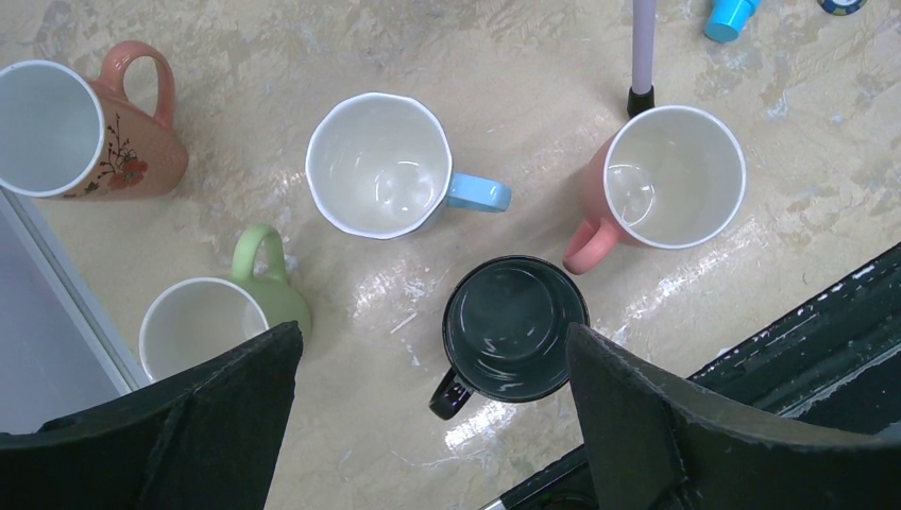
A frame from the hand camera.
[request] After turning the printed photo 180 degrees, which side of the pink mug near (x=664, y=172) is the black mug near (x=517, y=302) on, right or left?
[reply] right
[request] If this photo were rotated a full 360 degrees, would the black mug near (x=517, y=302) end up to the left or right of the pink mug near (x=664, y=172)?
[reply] left
